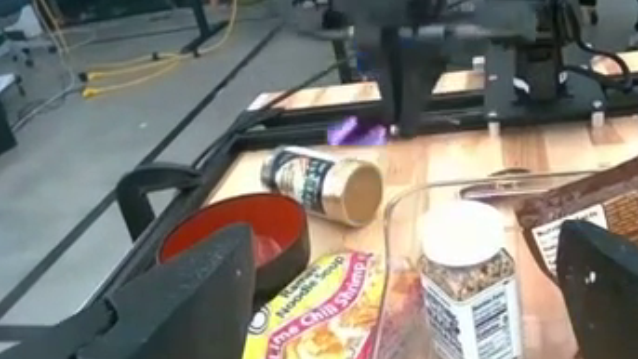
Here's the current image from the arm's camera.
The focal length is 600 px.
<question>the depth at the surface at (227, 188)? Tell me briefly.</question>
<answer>68.1cm, roughly.</answer>
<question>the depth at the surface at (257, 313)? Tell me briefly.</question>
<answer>42.2cm, roughly.</answer>
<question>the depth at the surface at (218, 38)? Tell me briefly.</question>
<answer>482.2cm, roughly.</answer>
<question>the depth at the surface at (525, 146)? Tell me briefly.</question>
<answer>60.9cm, roughly.</answer>
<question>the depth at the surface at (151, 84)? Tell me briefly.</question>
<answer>426.8cm, roughly.</answer>
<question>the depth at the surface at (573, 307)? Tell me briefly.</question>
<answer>10.0cm, roughly.</answer>
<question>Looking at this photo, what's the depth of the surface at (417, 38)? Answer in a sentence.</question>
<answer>I'd say 41.6cm.</answer>
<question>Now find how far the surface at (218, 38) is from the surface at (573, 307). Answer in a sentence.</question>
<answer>I get 493.3cm.</answer>
